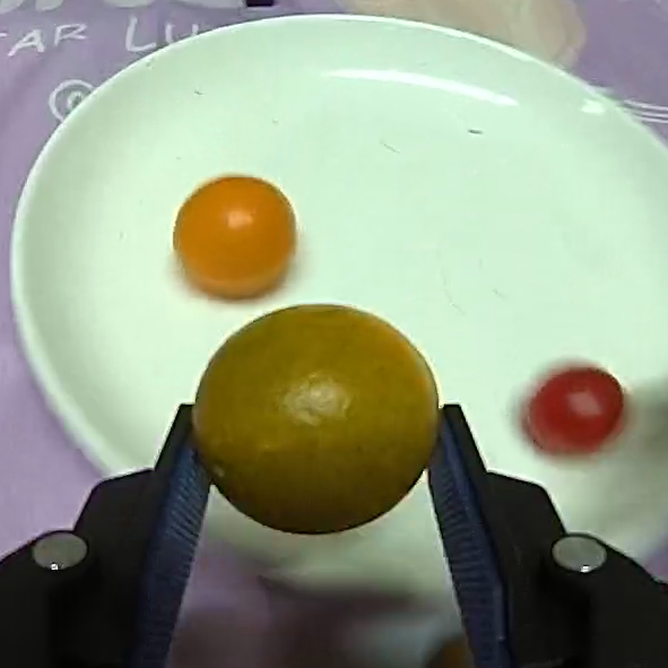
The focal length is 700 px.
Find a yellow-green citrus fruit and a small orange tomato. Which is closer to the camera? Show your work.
Yellow-green citrus fruit: at (318, 417), depth ≈ 10.6 cm
Small orange tomato: at (235, 236), depth ≈ 20.8 cm
Comparison: 10.6 < 20.8
Answer: yellow-green citrus fruit
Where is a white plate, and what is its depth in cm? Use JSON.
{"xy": [431, 115], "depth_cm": 30.7}
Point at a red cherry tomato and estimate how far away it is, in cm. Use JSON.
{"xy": [574, 409], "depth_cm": 18.2}
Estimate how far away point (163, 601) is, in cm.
7.9
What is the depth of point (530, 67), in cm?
30.3
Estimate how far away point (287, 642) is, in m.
0.16
